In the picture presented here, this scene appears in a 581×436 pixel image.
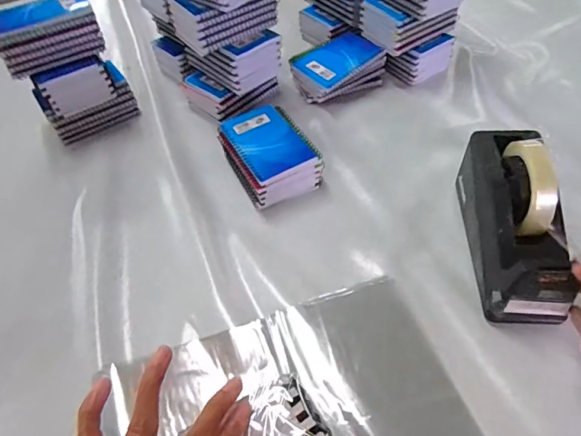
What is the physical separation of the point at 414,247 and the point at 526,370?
0.551ft

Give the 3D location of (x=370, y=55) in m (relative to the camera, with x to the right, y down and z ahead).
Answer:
(0.129, -0.262, 0.689)

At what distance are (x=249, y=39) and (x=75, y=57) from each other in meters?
0.248

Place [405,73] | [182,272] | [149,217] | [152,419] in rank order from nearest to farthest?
[152,419], [182,272], [149,217], [405,73]

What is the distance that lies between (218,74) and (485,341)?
50.0 cm

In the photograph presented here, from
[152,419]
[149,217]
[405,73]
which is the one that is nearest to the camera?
[152,419]

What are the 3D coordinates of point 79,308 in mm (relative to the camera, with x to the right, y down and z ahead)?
(-242, 104, 493)

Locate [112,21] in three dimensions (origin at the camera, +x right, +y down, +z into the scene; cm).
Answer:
(-37.6, -41.5, 90.9)

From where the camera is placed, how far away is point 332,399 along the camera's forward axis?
402 mm

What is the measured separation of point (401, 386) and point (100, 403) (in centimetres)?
27.9

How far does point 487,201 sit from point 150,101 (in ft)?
1.859

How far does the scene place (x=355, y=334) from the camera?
0.442m

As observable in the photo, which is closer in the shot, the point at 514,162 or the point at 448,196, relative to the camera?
the point at 514,162

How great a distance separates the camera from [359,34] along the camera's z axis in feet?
2.415

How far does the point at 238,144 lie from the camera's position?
0.569 metres

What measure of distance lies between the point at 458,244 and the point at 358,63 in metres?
0.338

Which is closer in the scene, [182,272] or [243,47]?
[182,272]

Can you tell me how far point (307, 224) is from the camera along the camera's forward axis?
540 millimetres

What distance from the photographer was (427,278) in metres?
0.478

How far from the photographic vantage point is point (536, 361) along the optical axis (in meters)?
0.412

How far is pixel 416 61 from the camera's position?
2.252 feet

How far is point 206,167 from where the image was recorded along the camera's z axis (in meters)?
0.627

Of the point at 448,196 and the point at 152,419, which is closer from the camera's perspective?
the point at 152,419
